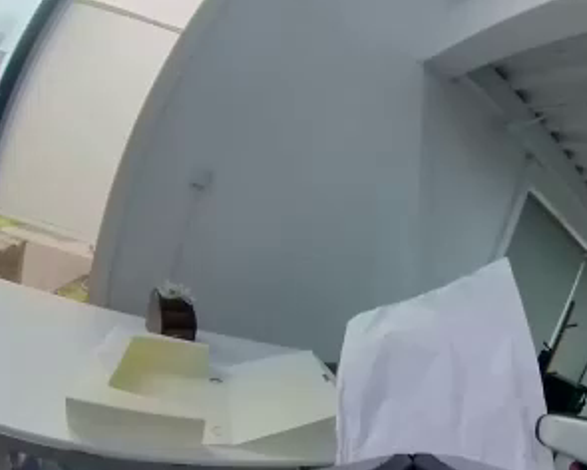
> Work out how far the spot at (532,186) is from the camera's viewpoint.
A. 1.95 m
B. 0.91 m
A
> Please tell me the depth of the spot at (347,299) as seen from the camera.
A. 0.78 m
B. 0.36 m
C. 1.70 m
C
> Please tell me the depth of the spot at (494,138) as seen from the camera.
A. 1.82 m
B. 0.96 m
A
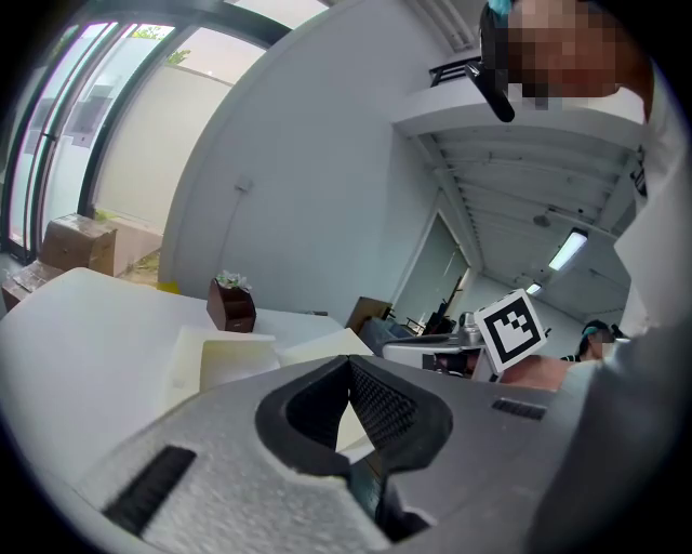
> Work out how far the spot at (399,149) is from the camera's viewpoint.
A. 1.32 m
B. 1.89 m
A
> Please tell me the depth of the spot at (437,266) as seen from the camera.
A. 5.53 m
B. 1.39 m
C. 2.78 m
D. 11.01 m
C
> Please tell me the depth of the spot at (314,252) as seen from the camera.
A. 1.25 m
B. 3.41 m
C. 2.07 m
A
